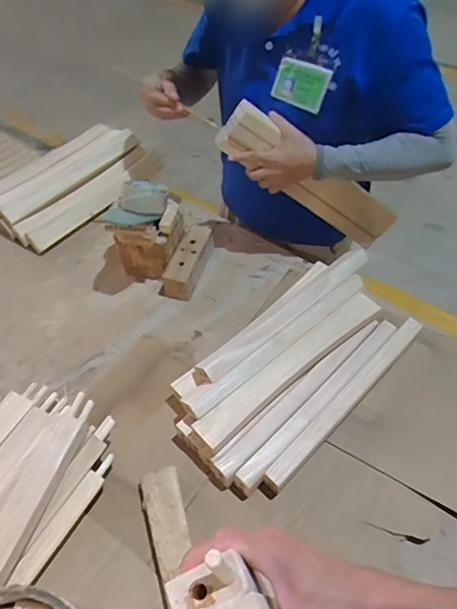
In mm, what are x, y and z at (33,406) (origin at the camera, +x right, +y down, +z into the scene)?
(-294, 154, 700)

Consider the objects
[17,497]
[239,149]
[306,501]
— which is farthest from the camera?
[239,149]

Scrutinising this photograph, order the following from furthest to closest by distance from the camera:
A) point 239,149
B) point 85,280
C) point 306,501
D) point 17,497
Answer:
point 85,280 → point 239,149 → point 306,501 → point 17,497

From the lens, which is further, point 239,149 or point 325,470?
point 239,149

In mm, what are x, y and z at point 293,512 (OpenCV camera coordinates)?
(89, 287, 642)

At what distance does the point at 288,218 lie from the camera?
2.982 feet

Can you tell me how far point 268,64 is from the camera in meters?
0.772

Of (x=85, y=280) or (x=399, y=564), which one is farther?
(x=85, y=280)

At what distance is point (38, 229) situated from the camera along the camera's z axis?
931 mm

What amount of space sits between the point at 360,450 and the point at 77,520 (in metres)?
0.418

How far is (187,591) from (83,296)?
675 millimetres

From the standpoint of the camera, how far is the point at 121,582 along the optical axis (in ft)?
2.004

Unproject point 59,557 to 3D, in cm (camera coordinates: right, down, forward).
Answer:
(-22.3, 33.4, 61.2)

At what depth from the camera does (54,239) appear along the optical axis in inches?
37.07

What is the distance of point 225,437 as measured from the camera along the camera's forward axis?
0.667 m

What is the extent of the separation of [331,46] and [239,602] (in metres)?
0.727

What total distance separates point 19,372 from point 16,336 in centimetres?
7.3

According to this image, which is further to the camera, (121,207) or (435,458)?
(121,207)

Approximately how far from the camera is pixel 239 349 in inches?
28.26

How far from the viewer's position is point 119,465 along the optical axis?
700 millimetres

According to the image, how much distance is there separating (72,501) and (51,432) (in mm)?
97

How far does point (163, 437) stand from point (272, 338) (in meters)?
0.231

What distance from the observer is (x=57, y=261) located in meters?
0.989
